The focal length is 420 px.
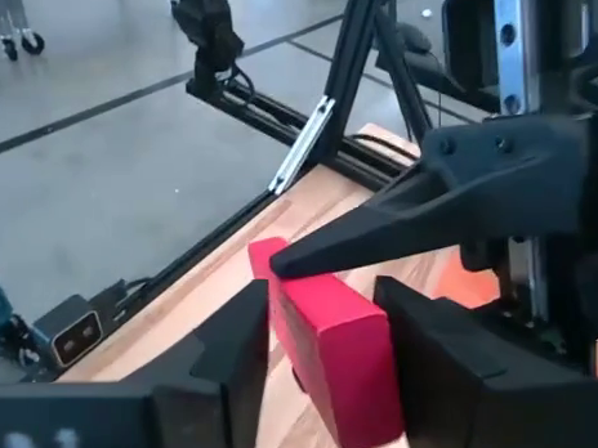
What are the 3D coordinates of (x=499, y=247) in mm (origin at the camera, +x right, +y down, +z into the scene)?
(74, 9, 157)

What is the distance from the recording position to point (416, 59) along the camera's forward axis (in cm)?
90.5

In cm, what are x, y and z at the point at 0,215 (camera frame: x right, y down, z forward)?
(-112.7, -3.2, 151.1)

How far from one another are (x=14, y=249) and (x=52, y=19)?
210.4 cm

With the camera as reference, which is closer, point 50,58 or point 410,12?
point 410,12

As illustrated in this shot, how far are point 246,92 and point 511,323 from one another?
668 millimetres

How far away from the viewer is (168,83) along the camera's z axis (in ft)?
8.063

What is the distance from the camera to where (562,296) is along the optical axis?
135 millimetres

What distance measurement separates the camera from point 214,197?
182.5 centimetres

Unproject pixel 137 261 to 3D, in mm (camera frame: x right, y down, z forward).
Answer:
(-591, 139, 1491)

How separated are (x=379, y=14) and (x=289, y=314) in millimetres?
489

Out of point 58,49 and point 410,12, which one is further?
point 58,49

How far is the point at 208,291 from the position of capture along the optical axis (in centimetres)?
44.6

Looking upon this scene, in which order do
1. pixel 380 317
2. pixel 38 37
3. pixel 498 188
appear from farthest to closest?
pixel 38 37
pixel 498 188
pixel 380 317

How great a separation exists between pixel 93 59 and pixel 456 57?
2839 mm

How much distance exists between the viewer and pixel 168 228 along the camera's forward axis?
163.9cm

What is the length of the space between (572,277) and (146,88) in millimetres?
2565

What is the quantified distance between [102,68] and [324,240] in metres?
2.746

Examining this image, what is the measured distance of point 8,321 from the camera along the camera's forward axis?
110.2 centimetres

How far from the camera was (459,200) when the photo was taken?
0.370 feet

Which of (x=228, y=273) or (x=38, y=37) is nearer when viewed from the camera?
(x=228, y=273)

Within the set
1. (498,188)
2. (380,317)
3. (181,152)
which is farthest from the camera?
(181,152)

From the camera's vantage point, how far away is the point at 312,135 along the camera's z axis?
0.590 m
